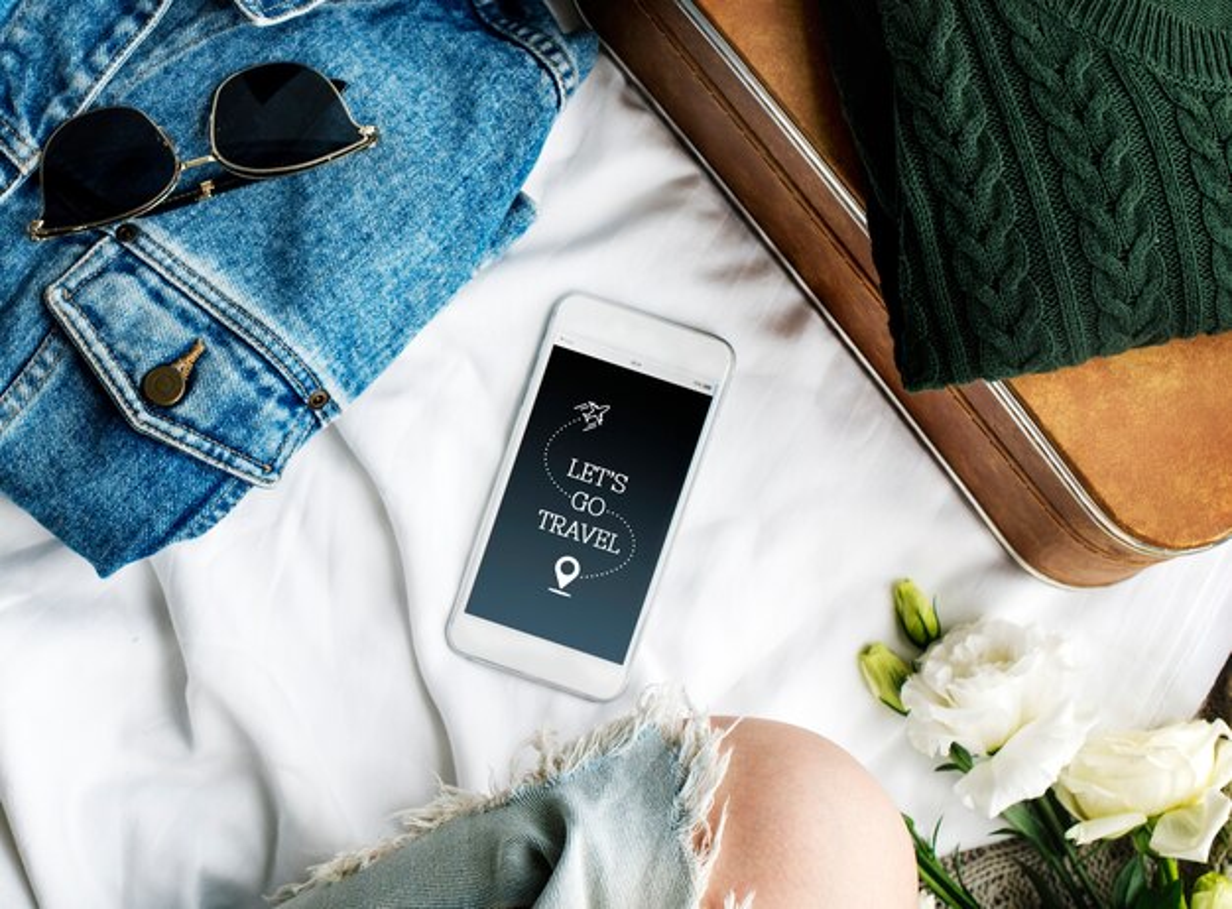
Exceeds 5 cm in width: the white smartphone at (589,496)? Answer yes or no.
=> Yes.
For a 3.5 cm opening, is the white flower at (998,709) narrow enough? Answer yes or no.
=> No.
Would a ruler show the dark sunglass lens at (280,119) as wider than 9.1 cm? Answer yes or no.
=> No.
how far the sunglasses at (239,142) from the gold sunglass frame at (189,164)
Use a full sentence.
=> The actual distance between the sunglasses at (239,142) and the gold sunglass frame at (189,164) is close to 1.9 cm.
